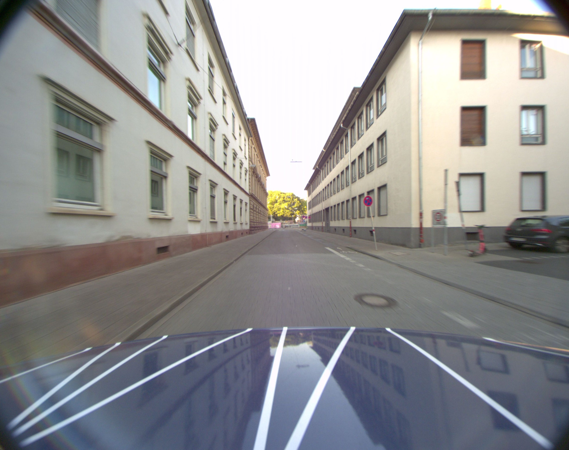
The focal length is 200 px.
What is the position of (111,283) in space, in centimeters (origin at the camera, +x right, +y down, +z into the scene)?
(-451, 146, 517)

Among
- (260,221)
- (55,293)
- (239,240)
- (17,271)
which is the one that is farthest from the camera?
(260,221)

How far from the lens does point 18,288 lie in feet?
11.7

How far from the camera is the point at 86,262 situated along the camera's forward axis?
15.8 feet

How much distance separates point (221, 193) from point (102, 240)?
10669 millimetres

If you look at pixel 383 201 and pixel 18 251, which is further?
pixel 383 201

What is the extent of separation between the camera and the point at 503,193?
1046cm

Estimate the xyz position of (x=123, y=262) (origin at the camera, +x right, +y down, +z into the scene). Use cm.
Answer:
(-479, 103, 591)

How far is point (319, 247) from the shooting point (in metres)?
13.9

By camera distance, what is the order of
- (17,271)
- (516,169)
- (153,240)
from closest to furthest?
1. (17,271)
2. (153,240)
3. (516,169)

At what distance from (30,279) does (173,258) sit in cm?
489

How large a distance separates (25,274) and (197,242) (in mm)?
7347

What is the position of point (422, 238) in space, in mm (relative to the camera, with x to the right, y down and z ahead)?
(7075, 572, 10337)

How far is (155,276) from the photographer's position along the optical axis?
19.9ft

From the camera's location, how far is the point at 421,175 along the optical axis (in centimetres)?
1027

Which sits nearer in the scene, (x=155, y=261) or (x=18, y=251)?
(x=18, y=251)

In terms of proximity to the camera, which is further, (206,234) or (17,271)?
(206,234)

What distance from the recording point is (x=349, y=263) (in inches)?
331

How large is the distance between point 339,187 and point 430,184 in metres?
13.7

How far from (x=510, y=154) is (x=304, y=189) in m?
46.8

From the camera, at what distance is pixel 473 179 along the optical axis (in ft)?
34.8

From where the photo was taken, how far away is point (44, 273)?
3969 millimetres

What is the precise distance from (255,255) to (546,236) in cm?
1218
